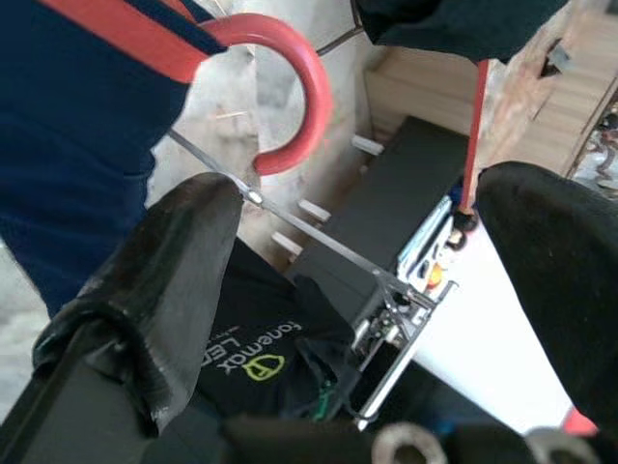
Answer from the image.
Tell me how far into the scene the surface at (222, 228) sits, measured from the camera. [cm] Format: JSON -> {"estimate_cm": 8.9}
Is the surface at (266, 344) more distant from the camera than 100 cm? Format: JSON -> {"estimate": false}
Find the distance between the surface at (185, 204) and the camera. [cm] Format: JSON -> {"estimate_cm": 7.4}
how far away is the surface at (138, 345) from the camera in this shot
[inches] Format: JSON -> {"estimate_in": 2.5}
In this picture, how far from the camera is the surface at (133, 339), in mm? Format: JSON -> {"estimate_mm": 62}
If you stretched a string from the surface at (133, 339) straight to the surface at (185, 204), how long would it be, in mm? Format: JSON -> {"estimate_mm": 26}
